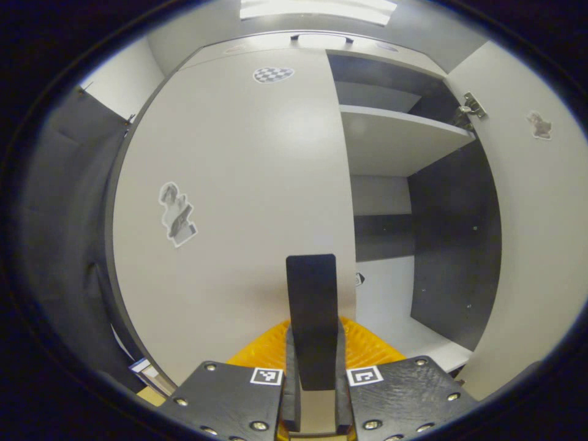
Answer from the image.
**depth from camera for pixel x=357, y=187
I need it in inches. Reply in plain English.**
Roughly 19.8 in from the viewpoint.

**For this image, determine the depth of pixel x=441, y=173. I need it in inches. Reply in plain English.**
The depth is 12.7 in.

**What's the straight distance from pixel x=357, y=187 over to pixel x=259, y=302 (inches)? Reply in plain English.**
Close to 17.5 in.

